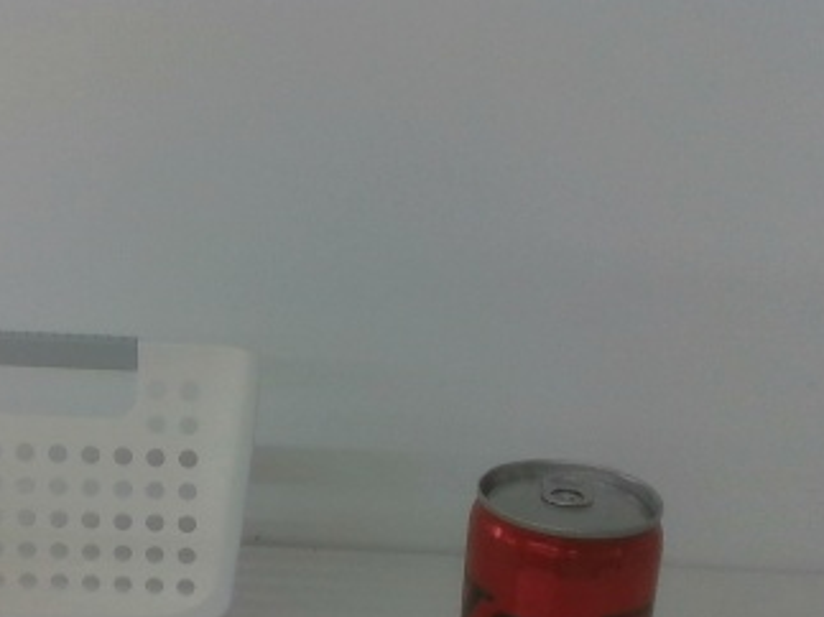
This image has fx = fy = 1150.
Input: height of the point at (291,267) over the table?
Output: Its height is 152 mm.
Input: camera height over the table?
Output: It's 278 mm up.
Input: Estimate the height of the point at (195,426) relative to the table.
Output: It's 100 mm up.
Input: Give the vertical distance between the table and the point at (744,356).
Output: It's 114 mm up.
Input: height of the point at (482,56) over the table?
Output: Its height is 257 mm.
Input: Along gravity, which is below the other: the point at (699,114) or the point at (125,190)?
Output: It's the point at (125,190).
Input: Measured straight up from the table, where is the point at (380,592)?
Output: It's 0 mm up.
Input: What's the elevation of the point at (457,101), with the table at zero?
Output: It's 236 mm up.
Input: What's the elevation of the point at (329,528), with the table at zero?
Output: It's 0 mm up.
